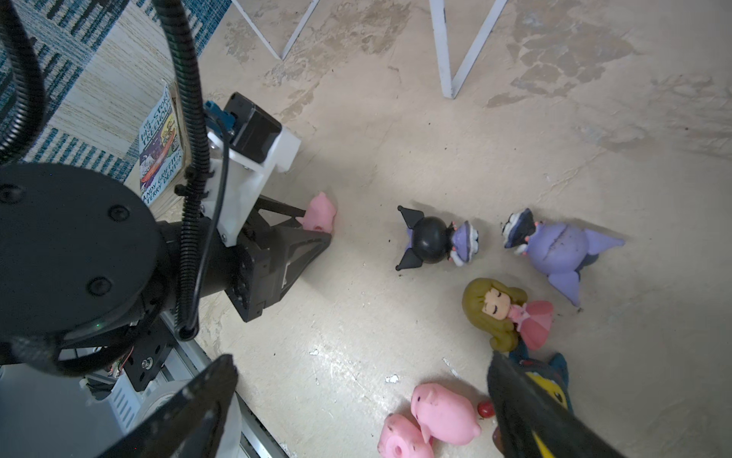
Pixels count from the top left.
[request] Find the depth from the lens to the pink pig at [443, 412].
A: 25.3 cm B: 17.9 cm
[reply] B: 17.9 cm
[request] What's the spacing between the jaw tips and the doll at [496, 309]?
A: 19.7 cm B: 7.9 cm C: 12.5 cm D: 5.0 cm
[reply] C: 12.5 cm
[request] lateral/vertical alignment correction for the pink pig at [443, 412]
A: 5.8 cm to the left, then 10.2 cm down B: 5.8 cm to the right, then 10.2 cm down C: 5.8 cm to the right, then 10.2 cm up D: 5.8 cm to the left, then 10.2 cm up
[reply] B: 5.8 cm to the right, then 10.2 cm down
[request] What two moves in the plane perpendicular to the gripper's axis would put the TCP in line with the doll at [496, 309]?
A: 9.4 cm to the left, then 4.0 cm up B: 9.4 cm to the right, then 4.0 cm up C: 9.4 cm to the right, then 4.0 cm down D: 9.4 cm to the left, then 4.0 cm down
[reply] C: 9.4 cm to the right, then 4.0 cm down
